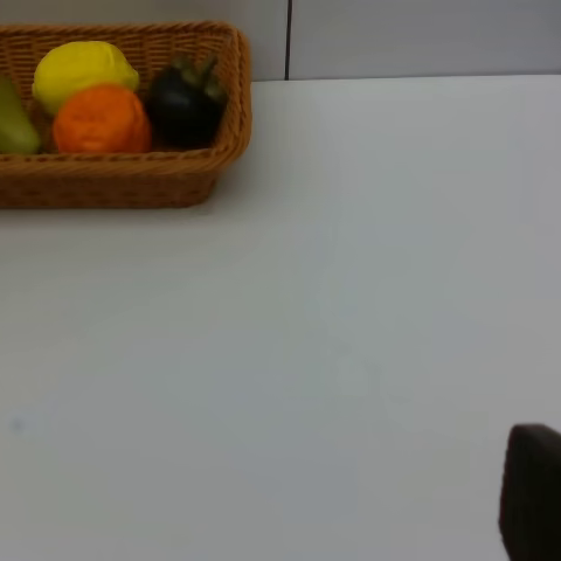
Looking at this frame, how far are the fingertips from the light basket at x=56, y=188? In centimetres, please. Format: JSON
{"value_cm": 43}
